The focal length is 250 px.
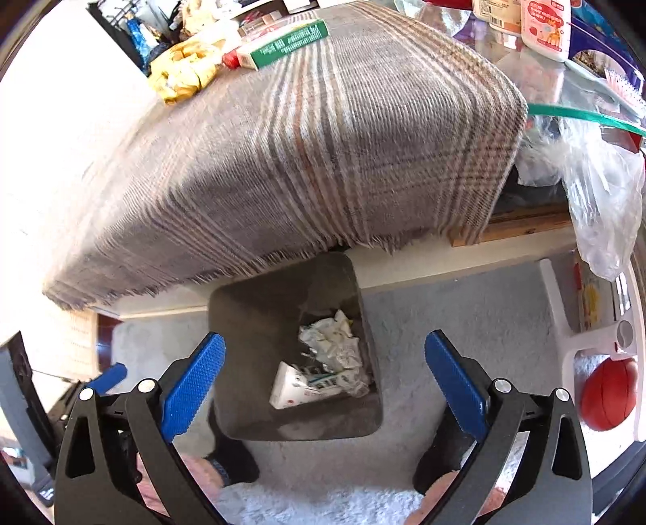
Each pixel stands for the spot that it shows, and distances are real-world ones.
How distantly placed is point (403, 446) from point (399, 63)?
0.527m

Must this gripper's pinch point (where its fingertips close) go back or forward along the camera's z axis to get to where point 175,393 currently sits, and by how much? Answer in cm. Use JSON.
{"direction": "back", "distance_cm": 6.5}

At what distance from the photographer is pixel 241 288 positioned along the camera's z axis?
0.952 feet

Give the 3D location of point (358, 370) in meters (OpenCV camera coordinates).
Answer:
(0.056, 0.161, 0.355)

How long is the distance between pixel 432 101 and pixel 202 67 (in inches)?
11.51

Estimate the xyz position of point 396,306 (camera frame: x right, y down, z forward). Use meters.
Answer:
(0.137, 0.075, 0.441)

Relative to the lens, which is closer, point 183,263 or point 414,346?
point 183,263

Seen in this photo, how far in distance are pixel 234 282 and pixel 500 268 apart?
46.9 centimetres

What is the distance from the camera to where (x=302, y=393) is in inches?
13.03

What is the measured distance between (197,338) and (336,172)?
583 mm

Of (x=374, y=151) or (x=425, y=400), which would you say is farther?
(x=425, y=400)

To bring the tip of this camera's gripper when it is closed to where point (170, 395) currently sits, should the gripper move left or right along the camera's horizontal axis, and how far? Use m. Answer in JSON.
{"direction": "left", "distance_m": 0.051}

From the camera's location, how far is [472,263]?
0.388 meters

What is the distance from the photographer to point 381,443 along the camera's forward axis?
0.360 metres

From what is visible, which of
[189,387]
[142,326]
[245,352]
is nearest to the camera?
[189,387]

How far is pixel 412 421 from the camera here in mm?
360

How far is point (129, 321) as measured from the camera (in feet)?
2.261

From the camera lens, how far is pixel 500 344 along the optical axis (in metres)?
0.354

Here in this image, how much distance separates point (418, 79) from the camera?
11.3cm

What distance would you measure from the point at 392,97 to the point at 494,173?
0.092 meters

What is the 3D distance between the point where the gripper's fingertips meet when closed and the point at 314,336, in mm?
320

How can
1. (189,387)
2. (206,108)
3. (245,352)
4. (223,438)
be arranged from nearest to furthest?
1. (189,387)
2. (206,108)
3. (245,352)
4. (223,438)

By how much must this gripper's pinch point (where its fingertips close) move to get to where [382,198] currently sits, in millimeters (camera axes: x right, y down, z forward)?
(43, -85, 44)

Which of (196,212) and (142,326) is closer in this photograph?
(196,212)

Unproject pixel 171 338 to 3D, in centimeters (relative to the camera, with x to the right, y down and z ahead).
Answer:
(-42.9, 20.6, 59.6)

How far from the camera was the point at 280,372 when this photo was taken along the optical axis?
0.346 metres

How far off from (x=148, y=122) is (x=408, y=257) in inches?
20.65
